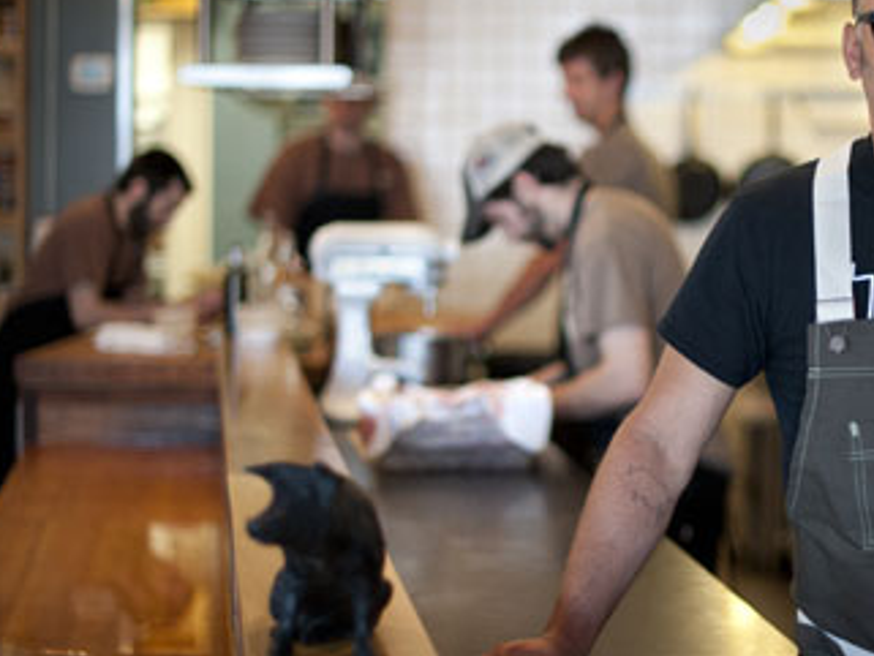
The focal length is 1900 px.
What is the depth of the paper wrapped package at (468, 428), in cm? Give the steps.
Endpoints: (362, 431), (553, 421)
Real size ≈ 38.1 cm
Apparent size = √((553 − 362)² + (431 − 421)²) = 191 px
Depth = focal length × real size ÷ apparent size = 1900 × 38.1 ÷ 191 = 379.0 cm
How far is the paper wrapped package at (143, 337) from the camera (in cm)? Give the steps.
Endpoints: (92, 337), (194, 342)
Real size ≈ 29.6 cm
Apparent size = √((194 − 92)² + (342 − 337)²) = 102 px
Depth = focal length × real size ÷ apparent size = 1900 × 29.6 ÷ 102 = 551.4 cm
